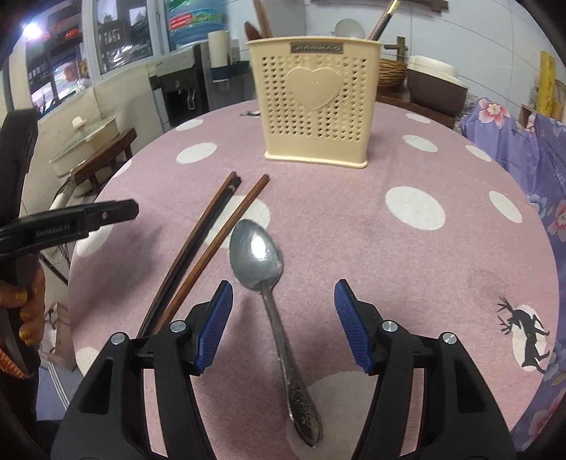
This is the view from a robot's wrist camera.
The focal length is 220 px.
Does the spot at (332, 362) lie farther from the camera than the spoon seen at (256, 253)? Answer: no
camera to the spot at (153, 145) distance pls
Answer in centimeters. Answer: 38.1 centimeters
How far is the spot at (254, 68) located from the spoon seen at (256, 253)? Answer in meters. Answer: 0.196 meters
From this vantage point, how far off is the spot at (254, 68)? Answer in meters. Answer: 0.189 meters
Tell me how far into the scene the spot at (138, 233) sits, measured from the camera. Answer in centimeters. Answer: 19.6 centimeters
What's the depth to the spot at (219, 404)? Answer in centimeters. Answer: 9.1 centimeters
